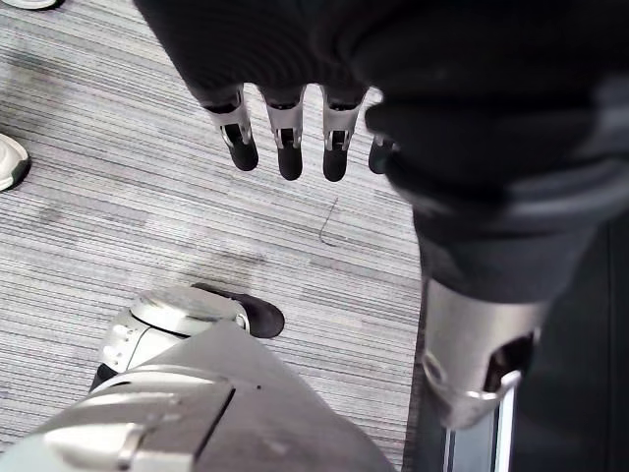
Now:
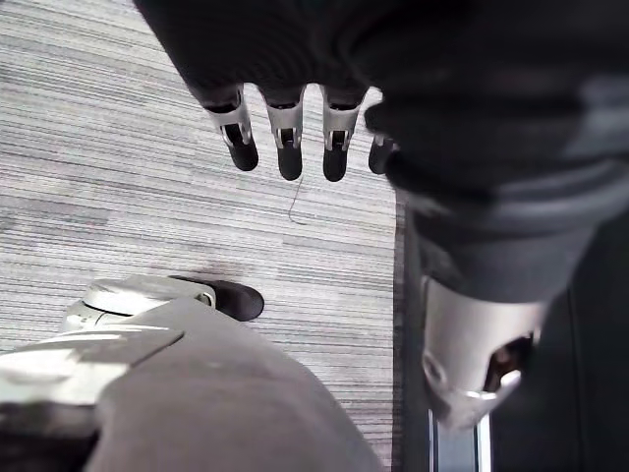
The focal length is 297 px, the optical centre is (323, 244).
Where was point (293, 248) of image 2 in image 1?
[320, 269]
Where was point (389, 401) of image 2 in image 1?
[401, 441]
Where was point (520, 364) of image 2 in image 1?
on the gripper
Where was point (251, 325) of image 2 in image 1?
[268, 343]
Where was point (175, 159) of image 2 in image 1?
[216, 169]
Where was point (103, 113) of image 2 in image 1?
[154, 118]
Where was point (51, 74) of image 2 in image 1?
[110, 76]
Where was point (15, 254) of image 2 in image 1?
[56, 246]
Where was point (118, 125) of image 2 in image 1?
[166, 131]
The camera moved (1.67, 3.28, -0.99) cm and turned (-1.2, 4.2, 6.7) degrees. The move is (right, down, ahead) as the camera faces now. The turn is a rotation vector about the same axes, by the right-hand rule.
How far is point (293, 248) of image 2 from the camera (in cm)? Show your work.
In image 1: (320, 269)
Lens distortion: small
Corrected for the turn = (320, 269) rotated by (1.2, -4.2, -6.7) degrees = (301, 264)
Disparity in y = 264 - 248 = 16 px
Pixels from centre = 264 - 244 = 20 px
Depth = (focal length * move down - pixels from centre * move ahead) / disparity = (297 * 3.28 - 20 * (-0.99)) / 16 = (974.16 - (-19.8)) / 16 = 993.96 / 16 = 62.1 cm
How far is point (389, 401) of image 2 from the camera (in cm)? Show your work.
In image 1: (401, 441)
Lens distortion: small
Corrected for the turn = (401, 441) rotated by (1.2, -4.2, -6.7) degrees = (399, 420)
Disparity in y = 420 - 401 = 19 px
Pixels from centre = 420 - 244 = 176 px
Depth = (focal length * move down - pixels from centre * move ahead) / disparity = (297 * 3.28 - 176 * (-0.99)) / 19 = (974.16 - (-174.24)) / 19 = 1148.4 / 19 = 60.4 cm
